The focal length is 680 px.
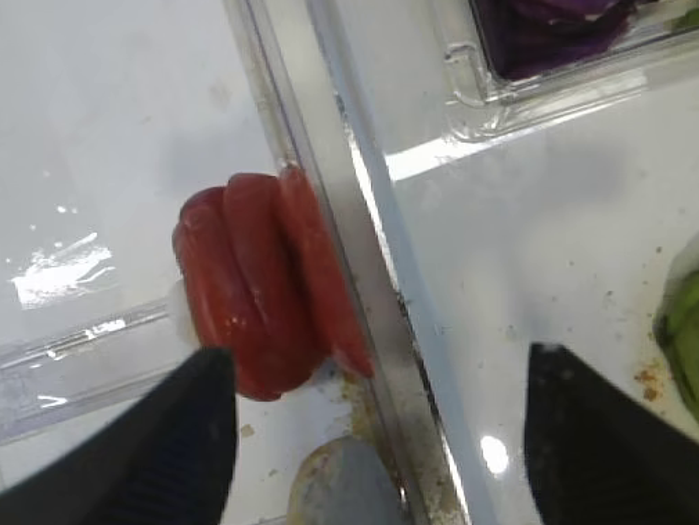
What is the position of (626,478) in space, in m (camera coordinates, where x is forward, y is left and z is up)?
(0.078, -0.032, -0.025)

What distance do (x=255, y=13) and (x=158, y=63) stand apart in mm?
48

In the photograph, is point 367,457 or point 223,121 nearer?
point 367,457

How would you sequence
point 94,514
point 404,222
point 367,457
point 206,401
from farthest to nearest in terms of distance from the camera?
point 404,222
point 367,457
point 206,401
point 94,514

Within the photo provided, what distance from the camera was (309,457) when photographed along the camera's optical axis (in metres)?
0.24

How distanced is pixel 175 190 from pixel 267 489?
13.3 cm

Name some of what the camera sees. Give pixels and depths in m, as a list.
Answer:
- tomato slices [271,290]: 0.235 m

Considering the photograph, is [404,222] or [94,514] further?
[404,222]

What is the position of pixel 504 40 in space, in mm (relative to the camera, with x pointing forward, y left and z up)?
(262, -61, 87)

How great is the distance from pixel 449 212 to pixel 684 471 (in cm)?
20.6

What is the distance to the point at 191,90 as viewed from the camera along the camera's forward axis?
29.4 cm

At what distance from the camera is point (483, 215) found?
275 mm

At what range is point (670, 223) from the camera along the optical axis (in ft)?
0.87

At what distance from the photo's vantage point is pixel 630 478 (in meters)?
0.08

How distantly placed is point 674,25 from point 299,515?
230mm

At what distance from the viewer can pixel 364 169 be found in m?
0.28

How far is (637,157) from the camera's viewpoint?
0.27 metres

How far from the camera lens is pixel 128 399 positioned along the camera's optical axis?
298 millimetres
